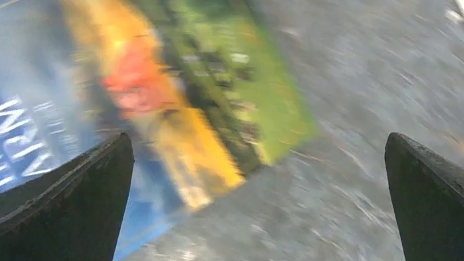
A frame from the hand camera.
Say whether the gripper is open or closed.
The gripper is open, with its two fingers well apart.
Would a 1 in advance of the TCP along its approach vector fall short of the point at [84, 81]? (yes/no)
yes
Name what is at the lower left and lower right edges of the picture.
Black gripper fingers
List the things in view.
A blurry, flat item with blue, orange and green sections lies on a speckled grey surface, with two black gripper fingers at the edges.
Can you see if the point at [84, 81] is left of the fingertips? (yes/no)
yes
